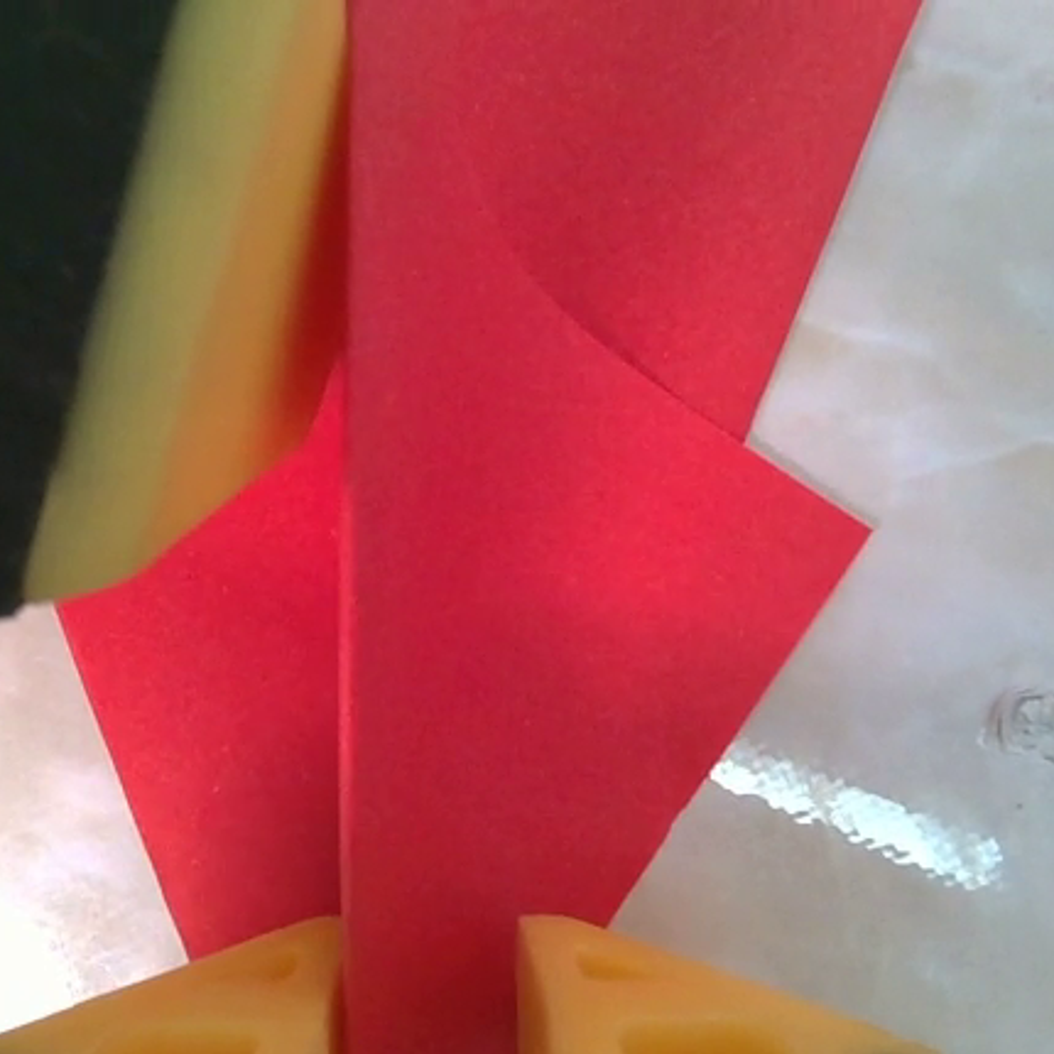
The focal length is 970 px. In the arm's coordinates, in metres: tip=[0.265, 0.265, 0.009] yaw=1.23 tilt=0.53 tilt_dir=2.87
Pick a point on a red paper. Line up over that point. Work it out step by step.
Red paper: at (204, 655)
Where the gripper would land: (444, 956)
Error right in the picture: about -0.024 m
Error up in the picture: about 0.030 m
Picture right, in the arm's axes = (cos(yaw), sin(yaw)) = (cos(1.23), sin(1.23)) = (0.334, 0.942)
Picture up, in the arm's axes = (-sin(yaw), cos(yaw)) = (-0.942, 0.334)
Move = error right * picture right + error up * picture up = -0.024 * (0.334, 0.942) + 0.030 * (-0.942, 0.334) = (-0.036, -0.013) m
Goal = tip + move = (0.265, 0.265) + (-0.036, -0.013) = (0.229, 0.252) m
Distance to move = sqrt((-0.036)^2 + (-0.013)^2) = 0.038 m
Lined up to begin with (within 0.02 m)? 0.038 >= 0.02, so no
